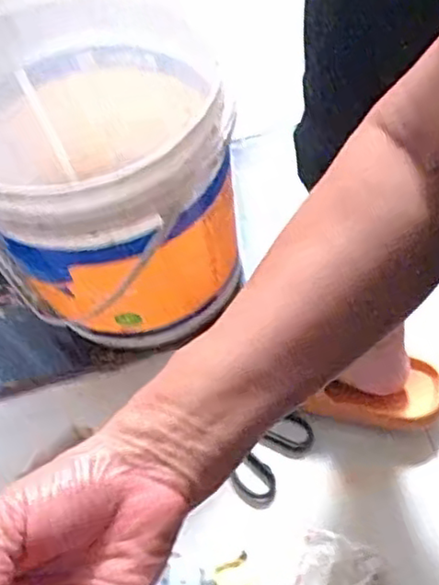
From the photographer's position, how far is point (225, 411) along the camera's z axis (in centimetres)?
30.0

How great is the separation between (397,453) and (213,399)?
14.88 inches

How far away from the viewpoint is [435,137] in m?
0.294

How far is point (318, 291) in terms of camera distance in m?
0.306

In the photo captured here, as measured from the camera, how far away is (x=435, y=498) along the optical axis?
0.592 metres

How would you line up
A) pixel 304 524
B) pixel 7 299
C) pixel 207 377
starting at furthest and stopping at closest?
1. pixel 7 299
2. pixel 304 524
3. pixel 207 377

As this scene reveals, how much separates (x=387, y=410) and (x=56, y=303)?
34.1cm

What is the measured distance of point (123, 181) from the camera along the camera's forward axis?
0.519 m

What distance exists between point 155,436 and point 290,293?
90 mm

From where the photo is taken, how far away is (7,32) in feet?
2.232

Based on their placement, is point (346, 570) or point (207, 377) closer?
point (207, 377)

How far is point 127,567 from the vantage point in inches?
10.86

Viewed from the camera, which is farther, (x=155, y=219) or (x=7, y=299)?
(x=7, y=299)

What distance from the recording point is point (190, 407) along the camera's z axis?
0.299 meters

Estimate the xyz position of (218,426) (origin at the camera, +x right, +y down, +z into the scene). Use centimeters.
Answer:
(0.0, 6.2, 29.9)

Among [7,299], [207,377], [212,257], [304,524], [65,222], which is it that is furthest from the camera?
[7,299]

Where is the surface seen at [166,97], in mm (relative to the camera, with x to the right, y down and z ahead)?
(-53, -207, 766)

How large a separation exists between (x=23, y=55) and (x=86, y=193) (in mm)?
254

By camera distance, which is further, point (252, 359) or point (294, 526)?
point (294, 526)

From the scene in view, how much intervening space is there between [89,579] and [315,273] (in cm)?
16.9

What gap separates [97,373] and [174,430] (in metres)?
0.460

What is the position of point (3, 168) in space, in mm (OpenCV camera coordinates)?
(-230, -129, 779)

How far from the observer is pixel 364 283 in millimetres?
310
